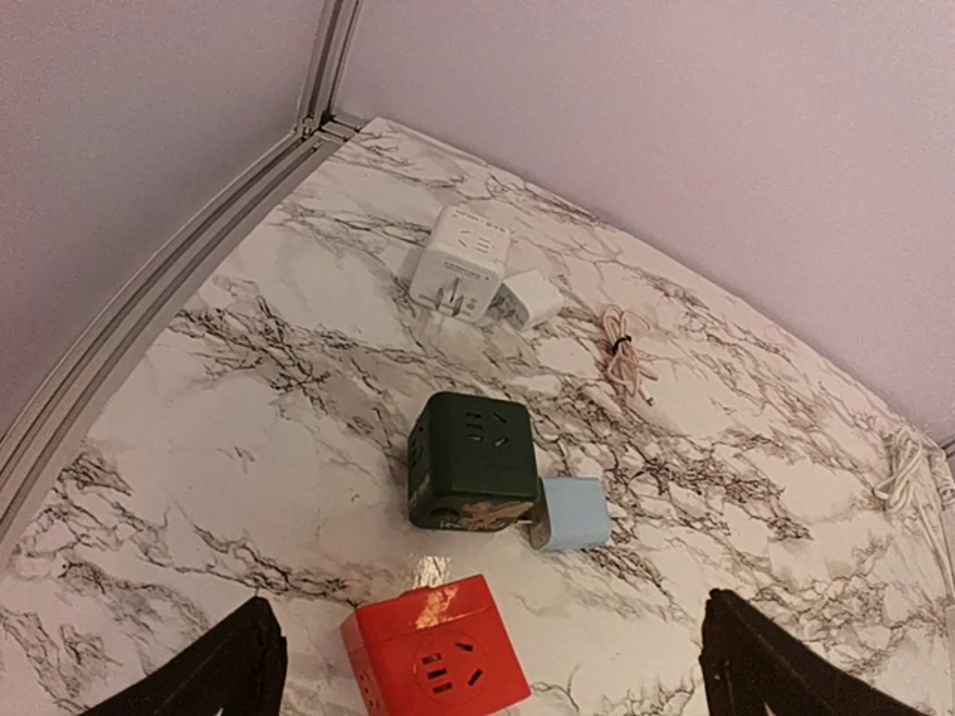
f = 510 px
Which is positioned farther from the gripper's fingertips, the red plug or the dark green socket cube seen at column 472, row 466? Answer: the dark green socket cube
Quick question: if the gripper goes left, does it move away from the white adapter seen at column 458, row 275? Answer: nope
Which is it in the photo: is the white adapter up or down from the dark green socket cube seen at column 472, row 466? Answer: up
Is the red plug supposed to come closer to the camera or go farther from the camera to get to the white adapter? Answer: farther
